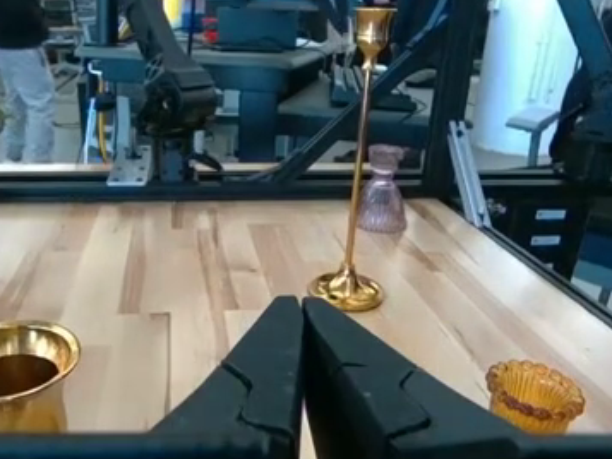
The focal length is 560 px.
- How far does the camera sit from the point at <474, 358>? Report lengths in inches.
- About 17.0 in
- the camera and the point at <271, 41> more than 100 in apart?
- No
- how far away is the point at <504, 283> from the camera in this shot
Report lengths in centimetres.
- About 55.8 cm
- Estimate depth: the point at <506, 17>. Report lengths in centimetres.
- About 312.6 cm
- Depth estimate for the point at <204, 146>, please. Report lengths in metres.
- About 0.752 m
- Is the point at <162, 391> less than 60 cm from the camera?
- Yes
